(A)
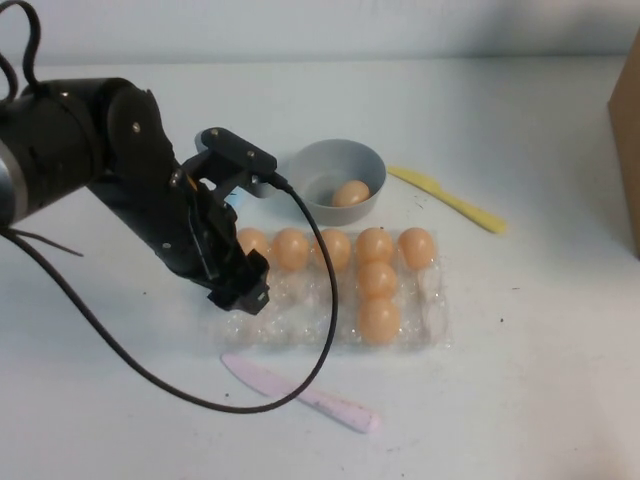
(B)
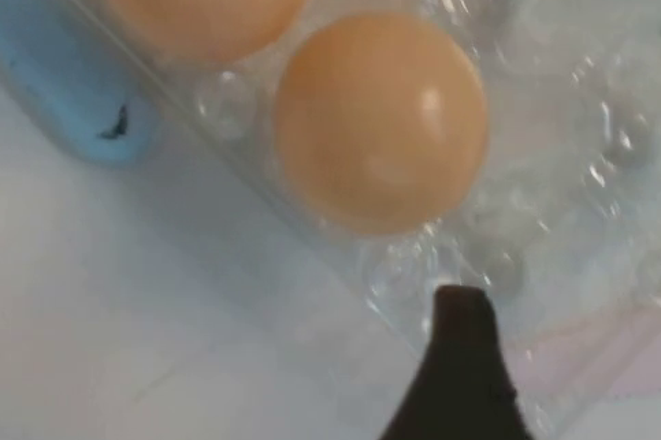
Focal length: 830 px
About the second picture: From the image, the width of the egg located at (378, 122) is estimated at 4.5 cm.
